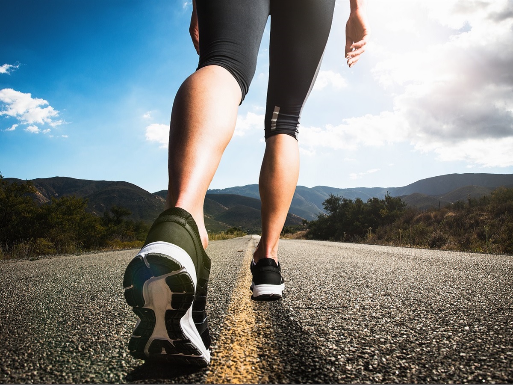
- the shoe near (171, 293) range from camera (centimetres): 53.7
